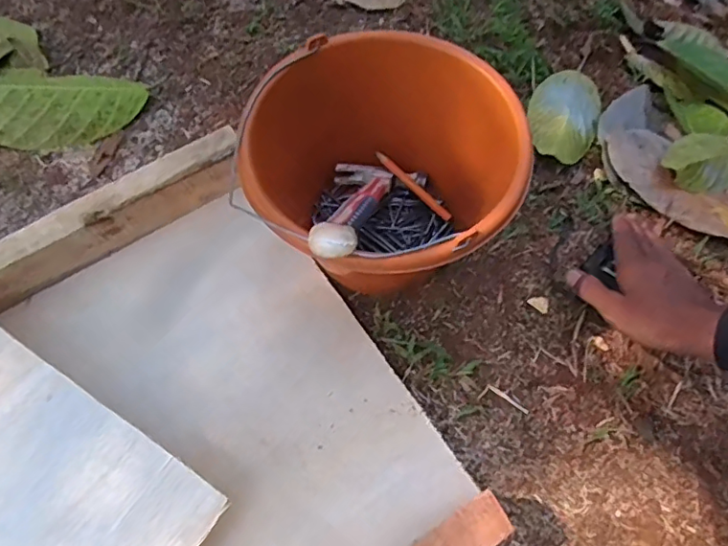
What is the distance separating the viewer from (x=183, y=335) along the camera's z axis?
1.861ft

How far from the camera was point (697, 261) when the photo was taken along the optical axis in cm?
62.2

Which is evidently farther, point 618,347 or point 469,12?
point 469,12

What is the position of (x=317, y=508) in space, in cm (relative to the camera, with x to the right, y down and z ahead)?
(-4.1, 20.8, 49.8)

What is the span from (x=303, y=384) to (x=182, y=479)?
0.14 m

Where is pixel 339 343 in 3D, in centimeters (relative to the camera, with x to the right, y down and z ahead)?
(-2.5, 7.1, 56.6)

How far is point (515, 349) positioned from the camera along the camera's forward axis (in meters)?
0.58

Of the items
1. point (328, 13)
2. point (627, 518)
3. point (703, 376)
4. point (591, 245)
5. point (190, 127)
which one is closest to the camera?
point (627, 518)

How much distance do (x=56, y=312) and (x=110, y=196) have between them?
0.436 feet

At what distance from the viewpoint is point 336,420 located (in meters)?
0.53

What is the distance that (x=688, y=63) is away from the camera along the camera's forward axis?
876mm

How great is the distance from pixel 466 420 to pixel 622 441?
5.77 inches

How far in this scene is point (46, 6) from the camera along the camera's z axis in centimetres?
83.6

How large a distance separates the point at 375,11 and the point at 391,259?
0.56 m

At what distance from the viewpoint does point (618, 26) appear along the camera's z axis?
0.96 meters

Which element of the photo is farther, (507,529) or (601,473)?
(601,473)

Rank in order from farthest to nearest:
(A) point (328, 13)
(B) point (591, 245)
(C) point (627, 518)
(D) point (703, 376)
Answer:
1. (A) point (328, 13)
2. (B) point (591, 245)
3. (D) point (703, 376)
4. (C) point (627, 518)

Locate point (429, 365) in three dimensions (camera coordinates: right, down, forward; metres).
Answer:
(0.065, 0.092, 0.562)

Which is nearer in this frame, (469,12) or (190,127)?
(190,127)

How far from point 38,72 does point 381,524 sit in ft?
2.39

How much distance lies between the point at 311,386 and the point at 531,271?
0.27m

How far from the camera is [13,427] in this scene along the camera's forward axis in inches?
19.12

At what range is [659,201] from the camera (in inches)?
26.04
